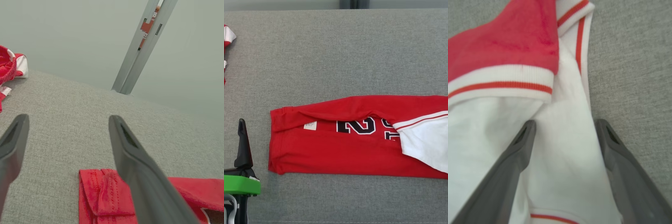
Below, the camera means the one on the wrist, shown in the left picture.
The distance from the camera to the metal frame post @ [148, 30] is 26.8 inches.
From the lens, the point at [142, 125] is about 13.9 inches away.
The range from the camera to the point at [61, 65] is 27.5 inches.
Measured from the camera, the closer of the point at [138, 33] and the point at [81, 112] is the point at [81, 112].
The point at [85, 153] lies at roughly 9.7 inches from the camera.
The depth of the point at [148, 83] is 30.7 inches.
